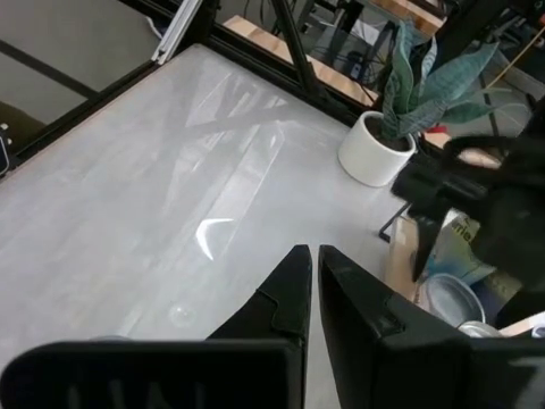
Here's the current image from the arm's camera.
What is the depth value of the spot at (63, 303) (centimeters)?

31.2

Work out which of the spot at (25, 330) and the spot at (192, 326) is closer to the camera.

spot at (25, 330)

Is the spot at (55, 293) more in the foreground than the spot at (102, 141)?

Yes.

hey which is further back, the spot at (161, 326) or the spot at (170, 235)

spot at (170, 235)

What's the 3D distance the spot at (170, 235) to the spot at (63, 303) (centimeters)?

11.6

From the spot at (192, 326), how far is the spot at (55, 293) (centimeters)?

11.8

